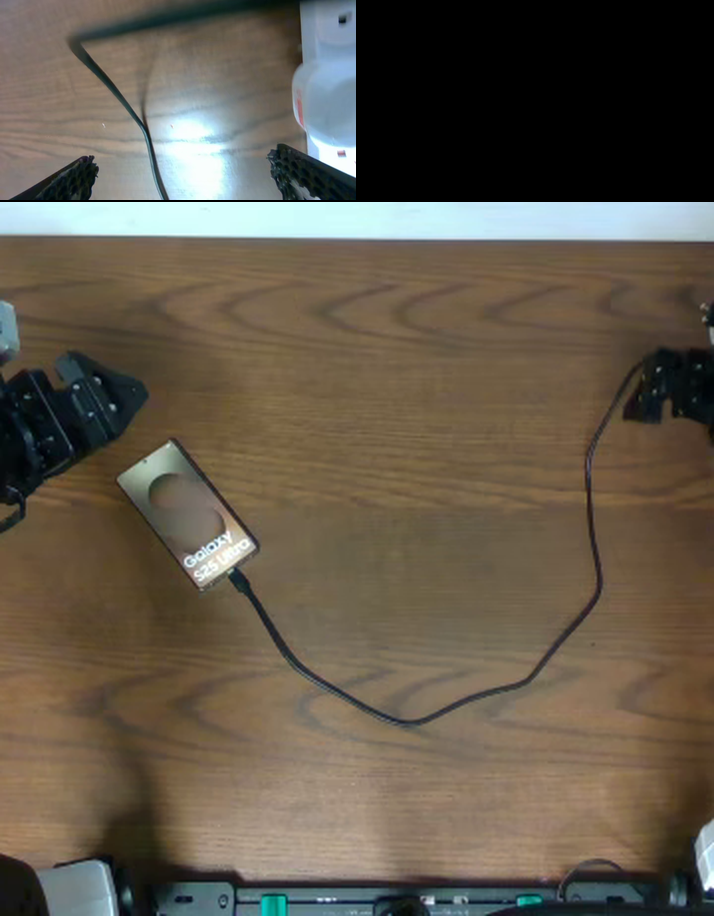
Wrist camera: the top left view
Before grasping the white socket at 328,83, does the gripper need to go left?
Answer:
no
